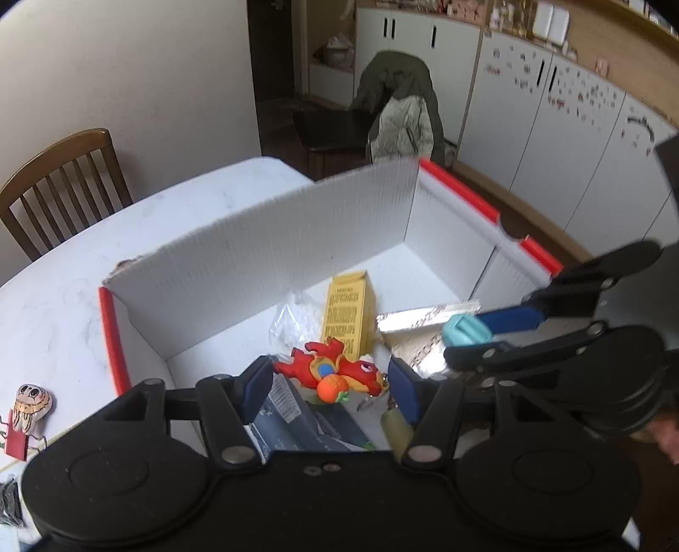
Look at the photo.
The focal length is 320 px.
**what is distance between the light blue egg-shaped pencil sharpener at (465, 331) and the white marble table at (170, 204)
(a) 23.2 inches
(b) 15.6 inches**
b

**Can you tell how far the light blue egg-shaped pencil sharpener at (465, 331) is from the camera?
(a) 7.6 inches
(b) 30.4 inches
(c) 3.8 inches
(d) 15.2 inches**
a

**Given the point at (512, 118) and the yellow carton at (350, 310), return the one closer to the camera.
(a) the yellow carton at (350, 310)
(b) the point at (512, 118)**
a

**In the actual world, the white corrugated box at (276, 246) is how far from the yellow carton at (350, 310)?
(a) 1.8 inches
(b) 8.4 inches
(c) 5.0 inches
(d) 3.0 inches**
d

